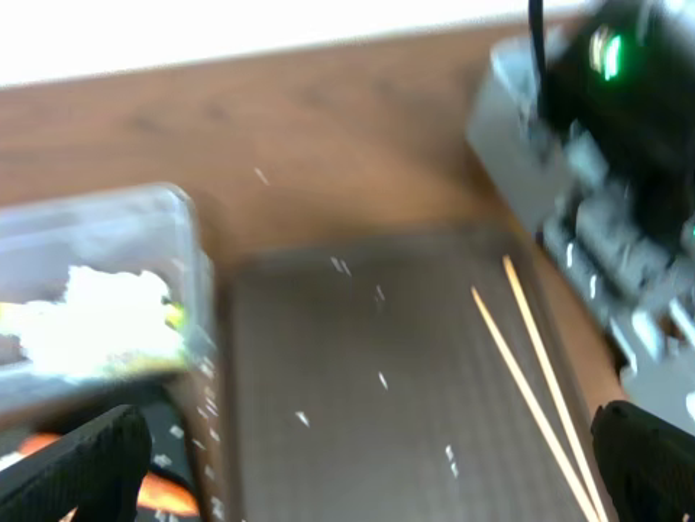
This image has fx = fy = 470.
> distance camera the spot at 411,482
Roughly 368mm.
> distance camera the spot at 320,110
Roughly 554mm.
> distance camera the spot at 517,340
Roughly 420mm.
> distance camera the spot at 527,364
Roughly 409mm.
